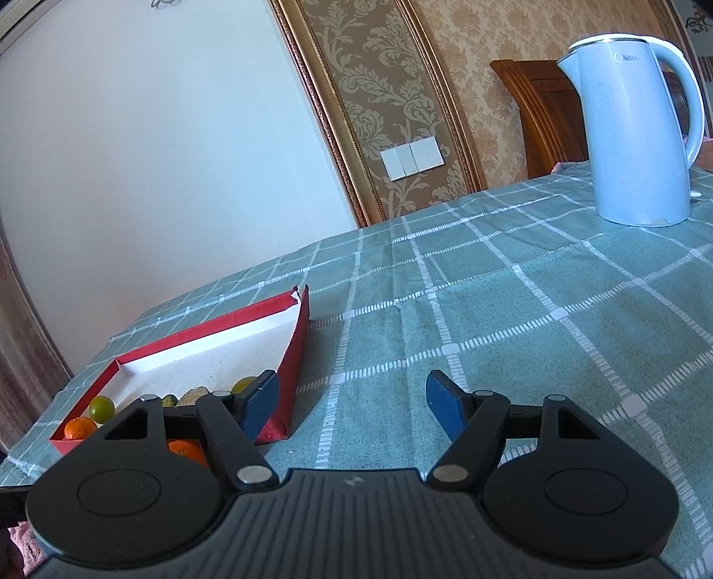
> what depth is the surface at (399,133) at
About 85.2 centimeters
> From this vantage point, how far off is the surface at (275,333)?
About 36.5 centimeters
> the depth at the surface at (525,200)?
About 50.6 centimeters
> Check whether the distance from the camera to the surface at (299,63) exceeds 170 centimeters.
No
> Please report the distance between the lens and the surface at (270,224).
About 94.7 centimeters
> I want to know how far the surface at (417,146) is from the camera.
About 87.3 centimeters
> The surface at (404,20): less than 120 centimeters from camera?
Yes
